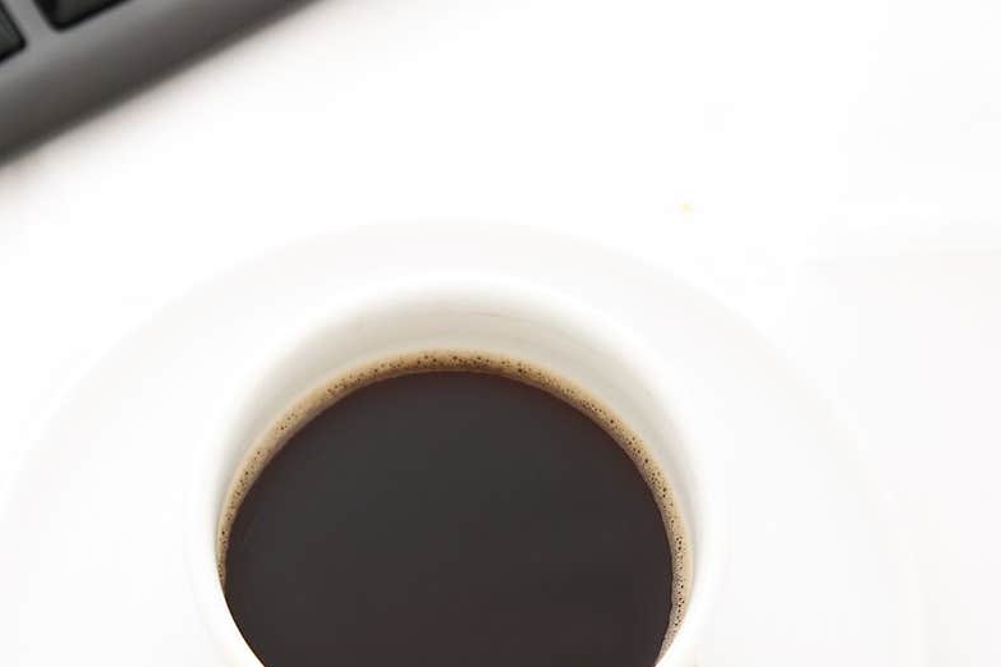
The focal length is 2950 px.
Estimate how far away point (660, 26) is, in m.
0.547
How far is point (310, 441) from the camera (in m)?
0.479
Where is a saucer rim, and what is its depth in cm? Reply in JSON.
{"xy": [432, 231], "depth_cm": 50.4}
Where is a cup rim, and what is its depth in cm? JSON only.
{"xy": [478, 300], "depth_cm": 46.7}
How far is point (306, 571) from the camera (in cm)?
47.4
